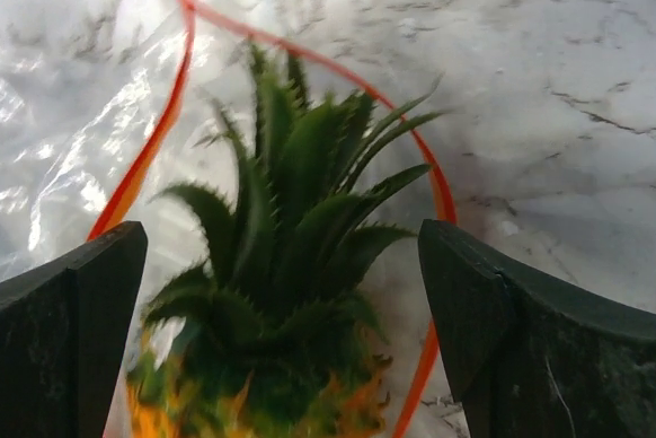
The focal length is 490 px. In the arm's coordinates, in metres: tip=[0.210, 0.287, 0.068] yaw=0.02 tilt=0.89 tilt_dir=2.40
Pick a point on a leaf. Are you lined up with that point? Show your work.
Leaf: at (204, 201)
Spot straight below the gripper: (283, 230)
Offset right in the picture ≈ -0.026 m
Offset up in the picture ≈ 0.006 m
Picture right, in the arm's axes = (cos(yaw), sin(yaw)) = (cos(0.02), sin(0.02)) = (1.000, 0.020)
Picture up, in the arm's axes = (-sin(yaw), cos(yaw)) = (-0.020, 1.000)
Move = offset right × picture right + offset up × picture up = -0.026 × (1.000, 0.020) + 0.006 × (-0.020, 1.000) = (-0.026, 0.005) m
Goal = tip + move = (0.210, 0.287) + (-0.026, 0.005) = (0.184, 0.292) m
Length of the move = √((-0.026)² + 0.005²) = 0.026 m
Lined up (within 0.02 m)? 0.026 ≥ 0.02, so no
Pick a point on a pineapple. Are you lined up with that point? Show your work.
Pineapple: at (271, 369)
Spot straight below the gripper: (283, 230)
Offset right in the picture ≈ 0.005 m (measured parallel to the ground, though from here the point appears left of the landing spot)
Offset up in the picture ≈ -0.041 m
Picture right, in the arm's axes = (cos(yaw), sin(yaw)) = (cos(0.02), sin(0.02)) = (1.000, 0.020)
Picture up, in the arm's axes = (-sin(yaw), cos(yaw)) = (-0.020, 1.000)
Move = offset right × picture right + offset up × picture up = 0.005 × (1.000, 0.020) + (-0.041) × (-0.020, 1.000) = (0.006, -0.041) m
Goal = tip + move = (0.210, 0.287) + (0.006, -0.041) = (0.216, 0.246) m
Length of the move = √(0.006² + (-0.041)²) = 0.041 m
Lined up (within 0.02 m)? 0.041 ≥ 0.02, so no
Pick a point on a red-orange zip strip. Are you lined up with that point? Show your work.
Red-orange zip strip: at (144, 164)
Spot straight below the gripper: (283, 230)
Offset right in the picture ≈ -0.154 m
Offset up in the picture ≈ -0.020 m (measured parallel to the ground, though from here the point appears above the landing spot)
Picture right, in the arm's axes = (cos(yaw), sin(yaw)) = (cos(0.02), sin(0.02)) = (1.000, 0.020)
Picture up, in the arm's axes = (-sin(yaw), cos(yaw)) = (-0.020, 1.000)
Move = offset right × picture right + offset up × picture up = -0.154 × (1.000, 0.020) + (-0.020) × (-0.020, 1.000) = (-0.154, -0.023) m
Goal = tip + move = (0.210, 0.287) + (-0.154, -0.023) = (0.056, 0.264) m
Length of the move = √((-0.154)² + (-0.023)²) = 0.156 m
Lined up (within 0.02 m)? 0.156 ≥ 0.02, so no
